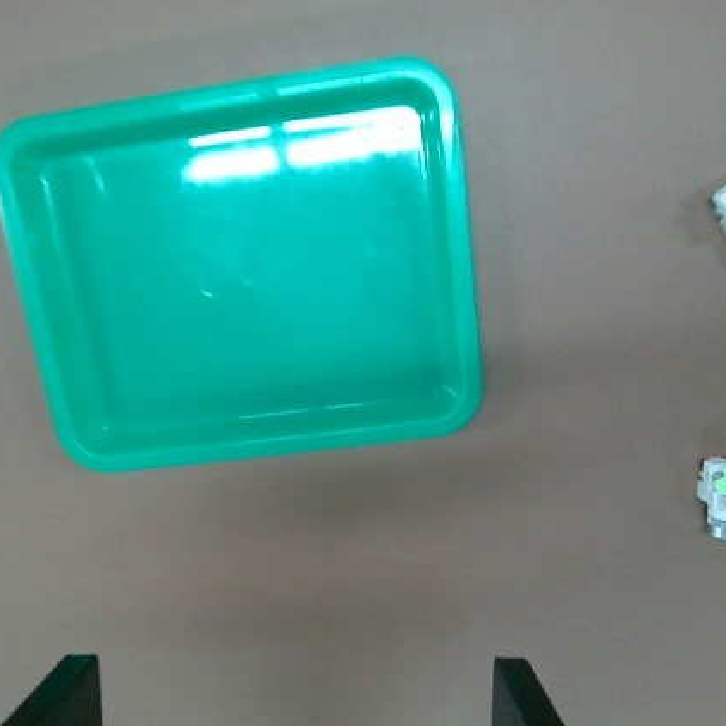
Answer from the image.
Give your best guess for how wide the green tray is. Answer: approximately 0.335 metres
